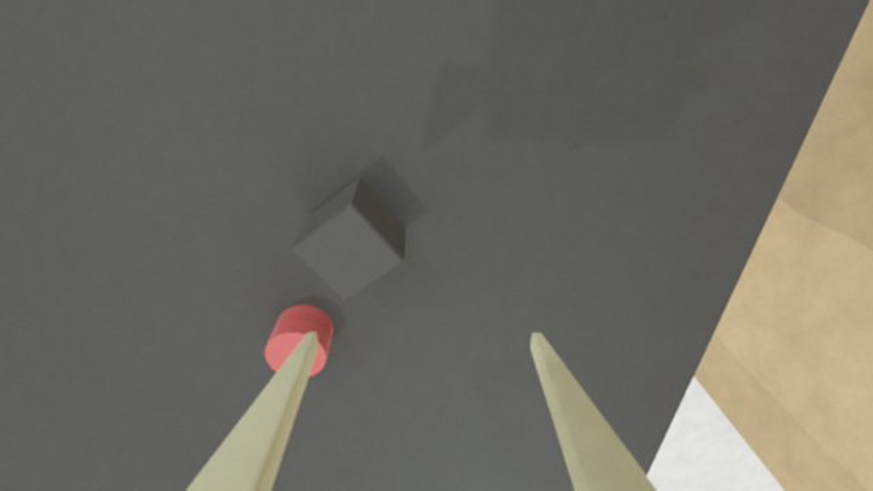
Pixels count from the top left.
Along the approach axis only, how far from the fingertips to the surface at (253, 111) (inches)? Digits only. 4.4
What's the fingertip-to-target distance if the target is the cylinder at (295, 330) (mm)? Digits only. 132
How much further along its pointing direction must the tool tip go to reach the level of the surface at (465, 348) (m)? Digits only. 0.114
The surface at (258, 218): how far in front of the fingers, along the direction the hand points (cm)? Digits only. 11.1
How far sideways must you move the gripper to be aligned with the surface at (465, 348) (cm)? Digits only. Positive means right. 2.6
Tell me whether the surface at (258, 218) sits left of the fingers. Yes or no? yes
